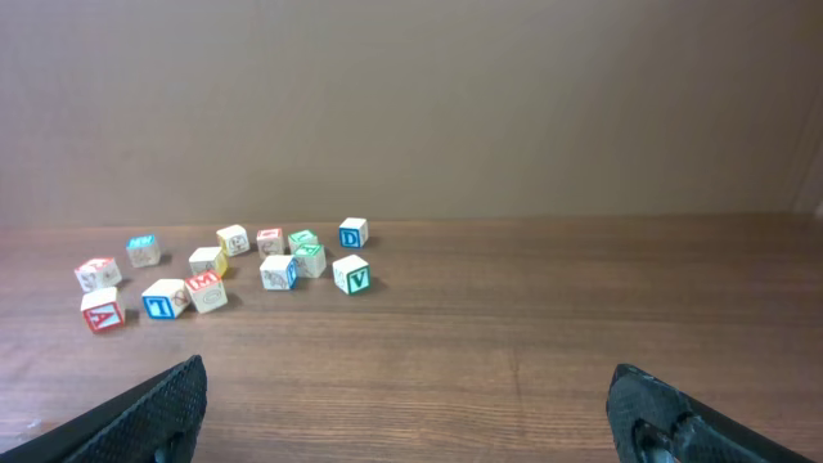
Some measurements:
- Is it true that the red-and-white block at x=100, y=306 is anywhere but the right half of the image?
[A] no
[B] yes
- [B] yes
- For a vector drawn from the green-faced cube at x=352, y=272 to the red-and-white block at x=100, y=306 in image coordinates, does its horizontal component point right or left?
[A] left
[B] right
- [A] left
